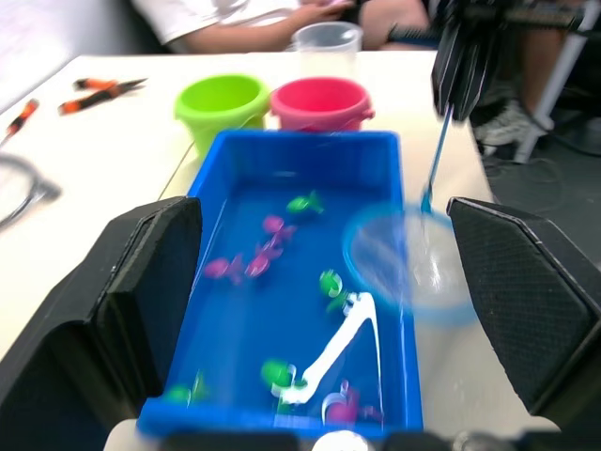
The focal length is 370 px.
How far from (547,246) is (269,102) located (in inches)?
17.05

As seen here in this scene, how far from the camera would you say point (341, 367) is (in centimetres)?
27.4

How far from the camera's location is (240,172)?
433 mm

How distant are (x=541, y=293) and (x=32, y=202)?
0.568m

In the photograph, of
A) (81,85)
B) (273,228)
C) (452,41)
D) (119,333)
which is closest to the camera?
(119,333)

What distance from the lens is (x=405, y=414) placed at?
0.206m

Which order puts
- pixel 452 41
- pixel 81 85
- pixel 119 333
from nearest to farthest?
pixel 119 333 → pixel 452 41 → pixel 81 85

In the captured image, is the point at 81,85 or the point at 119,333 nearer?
the point at 119,333

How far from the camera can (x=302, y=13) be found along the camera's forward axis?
0.909 metres

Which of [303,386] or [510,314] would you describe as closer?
[510,314]

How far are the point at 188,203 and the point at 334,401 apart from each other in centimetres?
22.0

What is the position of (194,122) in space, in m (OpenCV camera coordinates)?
(-0.125, -0.124, 0.449)

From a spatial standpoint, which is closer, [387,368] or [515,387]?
[515,387]

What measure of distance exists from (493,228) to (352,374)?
22.0 cm

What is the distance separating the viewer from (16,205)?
47.4cm

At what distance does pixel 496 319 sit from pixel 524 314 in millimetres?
10

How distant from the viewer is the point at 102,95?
66.1cm

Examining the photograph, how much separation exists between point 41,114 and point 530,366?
2.704 ft

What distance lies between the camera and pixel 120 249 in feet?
0.211

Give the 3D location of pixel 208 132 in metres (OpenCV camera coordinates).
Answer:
(-0.108, -0.112, 0.452)

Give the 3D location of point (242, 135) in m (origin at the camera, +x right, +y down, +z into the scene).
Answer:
(-0.060, -0.097, 0.406)

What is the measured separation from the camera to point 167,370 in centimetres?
7.3

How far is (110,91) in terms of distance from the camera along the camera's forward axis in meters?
0.673
